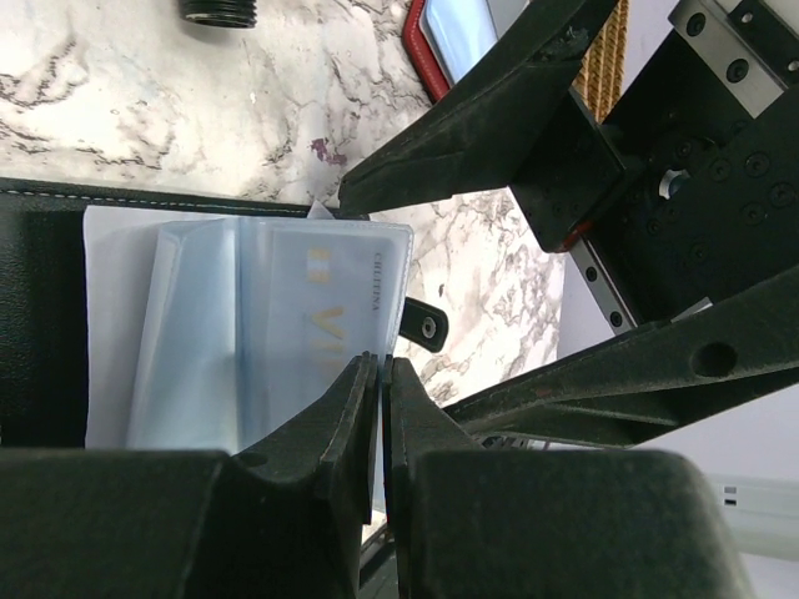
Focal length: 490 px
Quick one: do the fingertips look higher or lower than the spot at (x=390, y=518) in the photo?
Higher
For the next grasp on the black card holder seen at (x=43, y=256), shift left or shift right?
Left
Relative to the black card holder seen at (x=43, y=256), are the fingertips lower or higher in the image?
Lower
